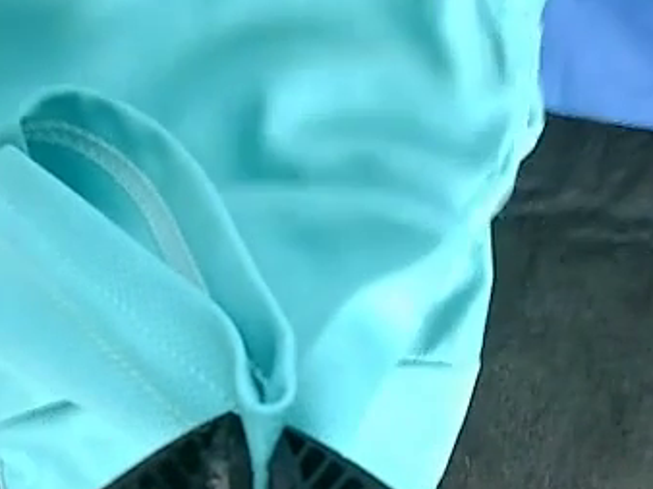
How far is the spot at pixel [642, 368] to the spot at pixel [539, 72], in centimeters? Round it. About 9cm.
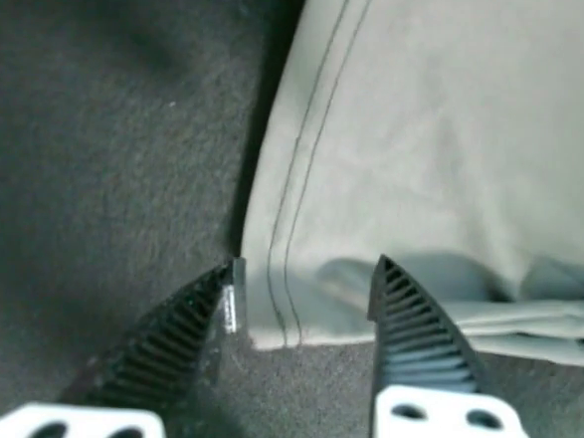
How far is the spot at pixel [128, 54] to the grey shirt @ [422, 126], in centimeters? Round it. About 12cm.
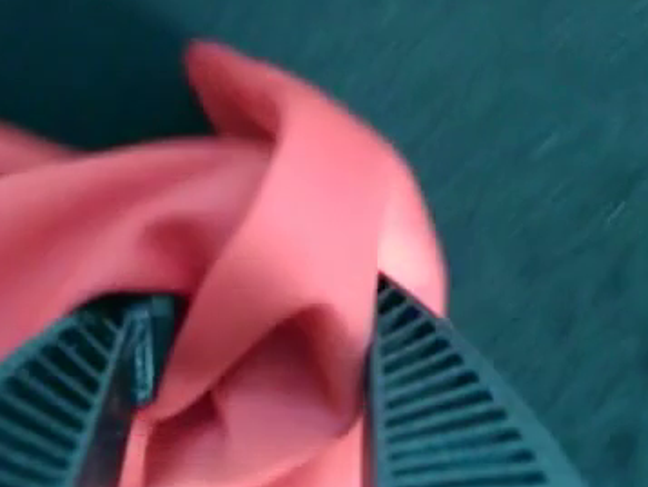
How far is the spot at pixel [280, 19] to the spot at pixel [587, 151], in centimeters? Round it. About 6cm.
